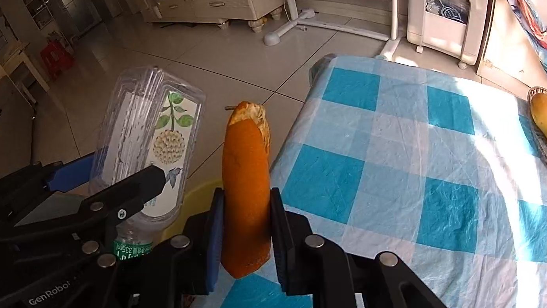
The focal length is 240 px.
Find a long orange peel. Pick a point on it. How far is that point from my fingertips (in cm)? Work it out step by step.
Where the fingertips would meet: pixel (249, 203), depth ~ 12.9 cm
Long orange peel: pixel (244, 188), depth ~ 10.9 cm
Forward = object depth - fingertip depth = 10.9 - 12.9 = -2.0 cm
Right of the fingertips ~ -0.2 cm
Down from the fingertips ~ -1.3 cm
Straight-line distance = sqrt(forward**2 + right**2 + down**2) = sqrt((-2.0)**2 + (-0.2)**2 + (-1.3)**2) = 2.4 cm
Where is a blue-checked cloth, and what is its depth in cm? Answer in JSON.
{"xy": [424, 167], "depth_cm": 15.8}
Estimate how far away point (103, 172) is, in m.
0.134
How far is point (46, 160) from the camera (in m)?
1.195
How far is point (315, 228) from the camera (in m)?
0.157
